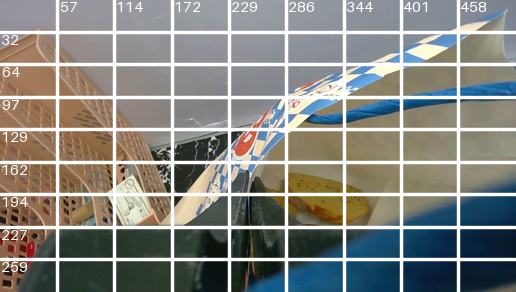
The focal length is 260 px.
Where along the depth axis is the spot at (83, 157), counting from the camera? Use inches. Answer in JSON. {"value_in": 17.9}
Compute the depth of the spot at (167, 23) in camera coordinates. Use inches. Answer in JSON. {"value_in": 15.5}
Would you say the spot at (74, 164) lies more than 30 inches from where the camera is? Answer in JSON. {"value": false}
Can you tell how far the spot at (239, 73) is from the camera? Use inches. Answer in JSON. {"value_in": 18.3}
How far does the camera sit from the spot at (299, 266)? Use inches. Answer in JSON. {"value_in": 1.2}
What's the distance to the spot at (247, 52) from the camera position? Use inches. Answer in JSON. {"value_in": 17.2}
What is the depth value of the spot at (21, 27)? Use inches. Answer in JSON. {"value_in": 15.2}
